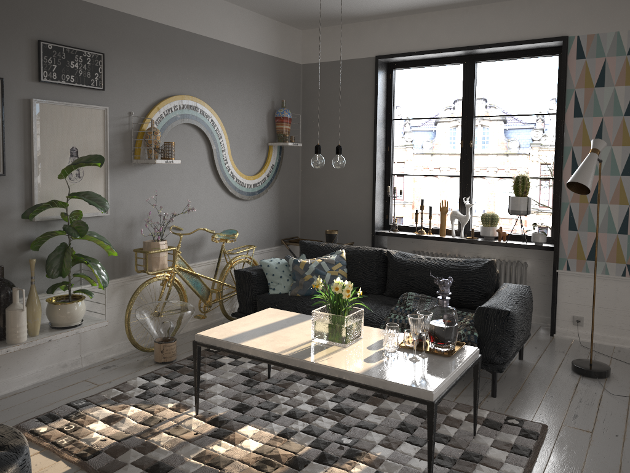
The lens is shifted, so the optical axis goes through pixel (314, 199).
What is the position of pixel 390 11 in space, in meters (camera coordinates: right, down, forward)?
(0.74, -1.84, 5.33)

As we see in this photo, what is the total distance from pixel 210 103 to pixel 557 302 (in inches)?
141

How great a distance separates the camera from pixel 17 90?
3485mm

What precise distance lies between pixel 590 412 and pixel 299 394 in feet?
5.90

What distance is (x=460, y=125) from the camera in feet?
119

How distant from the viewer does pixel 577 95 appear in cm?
468

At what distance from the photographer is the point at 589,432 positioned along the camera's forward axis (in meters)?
3.09

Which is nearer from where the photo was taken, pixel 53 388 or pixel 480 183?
pixel 53 388

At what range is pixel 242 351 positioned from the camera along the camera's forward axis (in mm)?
2957

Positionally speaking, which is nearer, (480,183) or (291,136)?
(291,136)

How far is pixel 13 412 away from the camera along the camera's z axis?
10.6 feet

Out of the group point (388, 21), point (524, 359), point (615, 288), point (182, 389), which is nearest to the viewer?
point (182, 389)

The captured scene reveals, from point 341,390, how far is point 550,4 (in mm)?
3701

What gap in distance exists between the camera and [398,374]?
2.57 metres

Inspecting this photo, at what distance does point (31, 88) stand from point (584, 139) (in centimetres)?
431

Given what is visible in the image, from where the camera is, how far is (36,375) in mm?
3663

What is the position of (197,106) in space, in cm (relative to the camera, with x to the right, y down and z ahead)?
(-103, -82, 478)

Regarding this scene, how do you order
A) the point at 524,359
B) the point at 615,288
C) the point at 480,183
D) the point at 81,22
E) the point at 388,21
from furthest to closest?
1. the point at 480,183
2. the point at 388,21
3. the point at 615,288
4. the point at 524,359
5. the point at 81,22

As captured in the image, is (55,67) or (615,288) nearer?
(55,67)

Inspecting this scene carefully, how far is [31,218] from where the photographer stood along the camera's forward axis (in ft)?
11.2

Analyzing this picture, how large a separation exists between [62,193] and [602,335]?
4.45m

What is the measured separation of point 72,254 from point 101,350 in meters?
0.82

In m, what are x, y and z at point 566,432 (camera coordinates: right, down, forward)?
(1.42, 1.32, 3.09)
